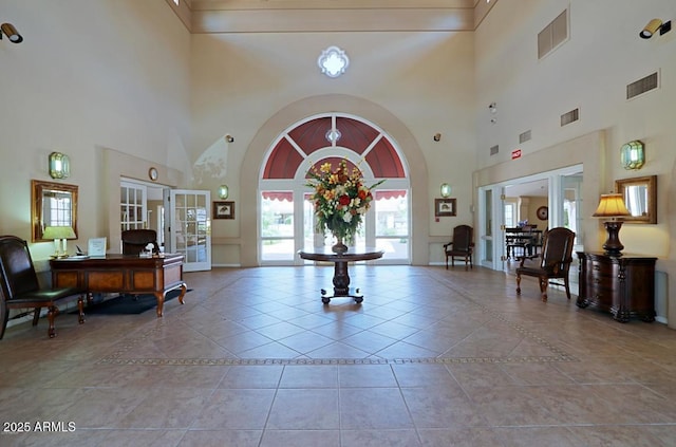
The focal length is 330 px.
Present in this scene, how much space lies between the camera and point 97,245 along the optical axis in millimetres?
4570

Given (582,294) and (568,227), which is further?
(568,227)

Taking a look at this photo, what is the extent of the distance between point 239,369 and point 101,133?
15.9ft

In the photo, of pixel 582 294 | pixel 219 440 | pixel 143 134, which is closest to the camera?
pixel 219 440

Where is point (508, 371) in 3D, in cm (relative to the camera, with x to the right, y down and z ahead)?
(140, 122, 271)

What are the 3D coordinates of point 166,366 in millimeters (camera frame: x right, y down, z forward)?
(-1506, 1251, 2893)

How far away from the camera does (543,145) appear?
6.04 m

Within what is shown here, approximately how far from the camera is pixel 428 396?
235 cm

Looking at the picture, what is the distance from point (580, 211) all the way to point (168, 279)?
651 centimetres

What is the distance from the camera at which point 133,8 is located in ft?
20.5

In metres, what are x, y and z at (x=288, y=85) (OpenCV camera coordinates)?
(-1.29, -3.63, 8.65)

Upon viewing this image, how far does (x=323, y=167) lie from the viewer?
479cm

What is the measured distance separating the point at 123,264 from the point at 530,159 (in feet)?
23.2

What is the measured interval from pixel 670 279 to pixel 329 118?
24.3 feet

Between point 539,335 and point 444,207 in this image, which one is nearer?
point 539,335

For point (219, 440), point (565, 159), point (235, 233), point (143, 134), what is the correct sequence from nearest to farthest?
1. point (219, 440)
2. point (565, 159)
3. point (143, 134)
4. point (235, 233)

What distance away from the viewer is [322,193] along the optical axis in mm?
4758

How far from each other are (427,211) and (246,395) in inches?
281

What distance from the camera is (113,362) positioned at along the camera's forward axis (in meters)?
2.97

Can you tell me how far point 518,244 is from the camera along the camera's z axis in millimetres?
10703

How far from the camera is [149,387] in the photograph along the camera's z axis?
8.27ft

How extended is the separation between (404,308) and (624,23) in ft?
15.4
